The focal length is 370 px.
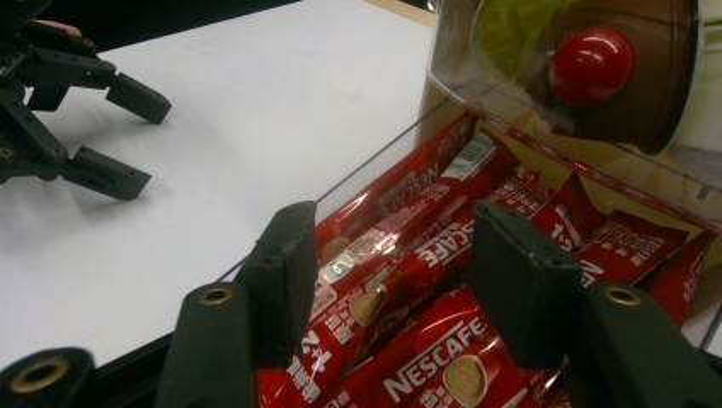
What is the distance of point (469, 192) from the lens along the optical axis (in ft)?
0.532

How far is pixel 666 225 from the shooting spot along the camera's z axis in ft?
0.459

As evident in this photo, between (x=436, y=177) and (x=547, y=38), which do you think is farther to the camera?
(x=436, y=177)

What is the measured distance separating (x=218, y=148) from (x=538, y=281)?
259mm

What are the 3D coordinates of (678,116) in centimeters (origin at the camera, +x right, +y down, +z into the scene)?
(8.0, -2.2, 9.2)

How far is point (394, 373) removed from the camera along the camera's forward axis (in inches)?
4.67

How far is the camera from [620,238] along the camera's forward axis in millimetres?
138

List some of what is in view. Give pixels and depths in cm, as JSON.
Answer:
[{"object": "red knob", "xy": [591, 67], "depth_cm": 8.3}]

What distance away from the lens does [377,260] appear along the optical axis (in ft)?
0.467

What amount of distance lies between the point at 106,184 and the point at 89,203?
3.1 centimetres

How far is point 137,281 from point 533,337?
0.200 m

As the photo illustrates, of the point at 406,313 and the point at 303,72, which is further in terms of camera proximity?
the point at 303,72

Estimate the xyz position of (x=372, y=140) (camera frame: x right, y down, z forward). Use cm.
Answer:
(0.9, -5.0, 29.2)

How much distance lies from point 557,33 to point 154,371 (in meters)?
0.131

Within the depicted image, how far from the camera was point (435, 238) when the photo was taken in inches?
5.41

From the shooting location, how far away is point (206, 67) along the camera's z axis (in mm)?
364

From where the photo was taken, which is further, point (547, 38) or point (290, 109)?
point (290, 109)

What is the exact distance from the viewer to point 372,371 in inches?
4.68
